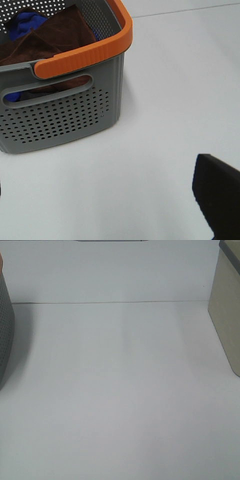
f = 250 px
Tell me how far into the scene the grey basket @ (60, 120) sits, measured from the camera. around 37.7 centimetres
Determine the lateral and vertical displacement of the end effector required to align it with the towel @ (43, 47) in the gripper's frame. left 9.9 centimetres, then up 1.0 centimetres
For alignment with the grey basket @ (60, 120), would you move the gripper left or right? left
